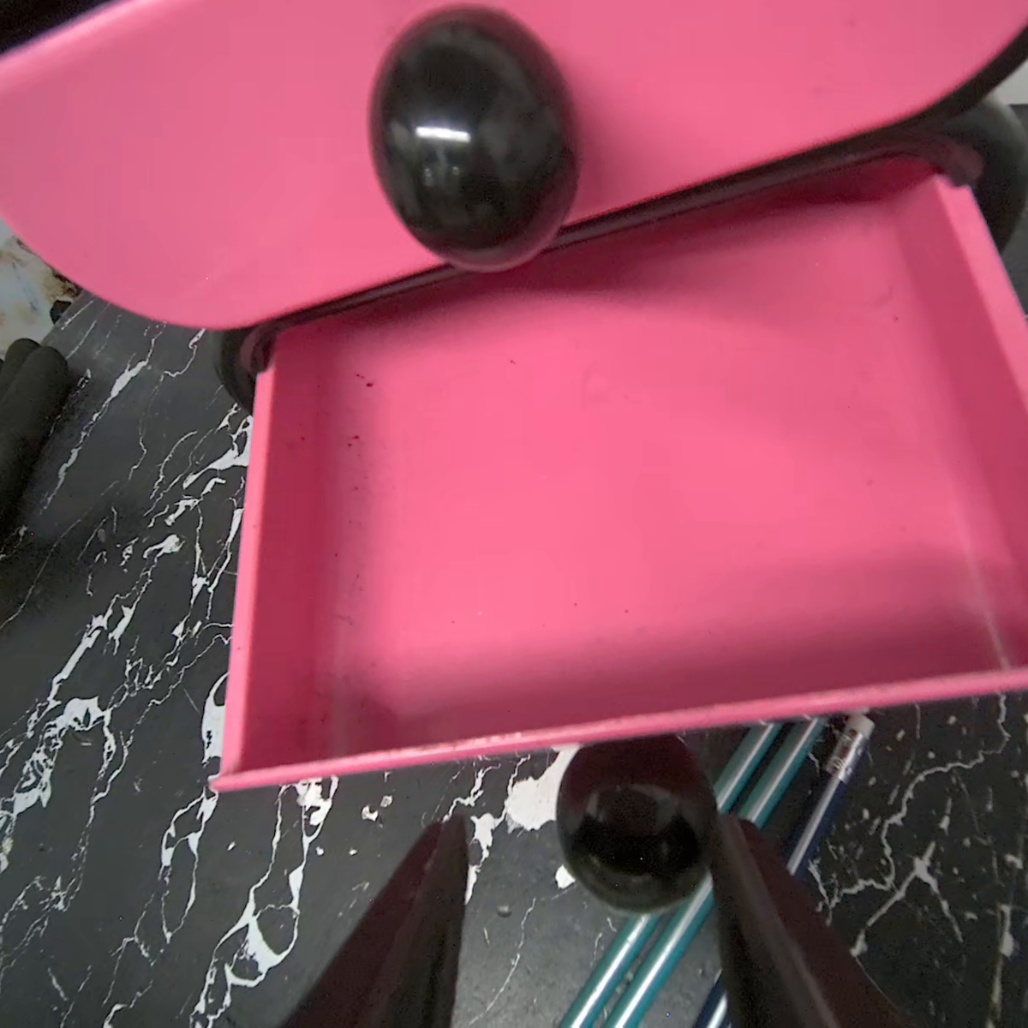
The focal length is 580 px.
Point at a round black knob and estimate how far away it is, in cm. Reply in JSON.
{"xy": [469, 104], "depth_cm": 7.7}
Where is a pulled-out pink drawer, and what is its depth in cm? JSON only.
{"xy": [686, 476], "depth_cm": 13.7}
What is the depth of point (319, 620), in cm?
14.6
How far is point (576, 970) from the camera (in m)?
0.171
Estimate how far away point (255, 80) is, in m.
0.089
